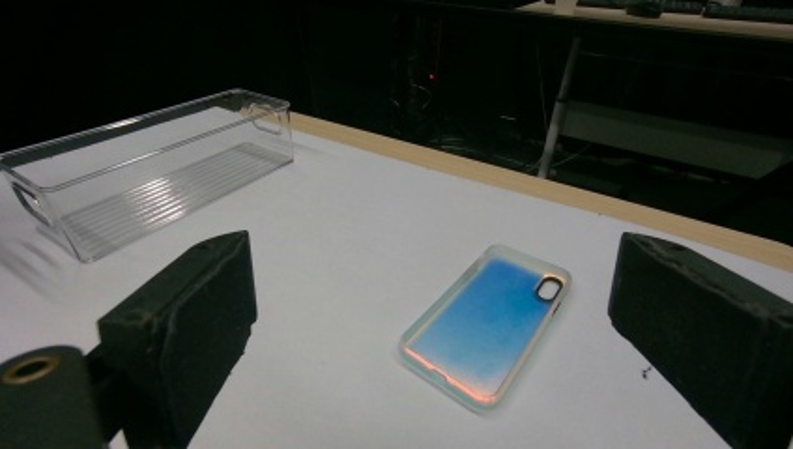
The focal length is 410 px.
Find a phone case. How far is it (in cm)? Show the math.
Position in the image: (487, 324)
Edges: (446, 292), (531, 349)
Apparent size = sqrt((531 - 446)**2 + (349 - 292)**2) = 102 px
Real size ~ 7.5 cm
Depth = focal length * real size / apparent size = 410 * 7.5 / 102 = 30.1 cm
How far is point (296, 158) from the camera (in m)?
0.521
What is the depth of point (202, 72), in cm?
120.2
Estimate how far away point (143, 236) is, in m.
0.376
